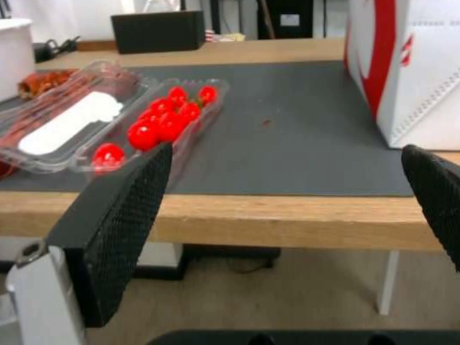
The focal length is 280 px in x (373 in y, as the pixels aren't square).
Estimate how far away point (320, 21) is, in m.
2.757
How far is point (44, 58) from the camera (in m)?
0.759
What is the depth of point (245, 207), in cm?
23.3
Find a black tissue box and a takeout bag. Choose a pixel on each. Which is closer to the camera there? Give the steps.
Black tissue box: at (152, 31), depth: about 75.5 cm
Takeout bag: at (440, 57), depth: about 25.1 cm
Depths: 25.1 < 75.5
Closer to the camera: takeout bag
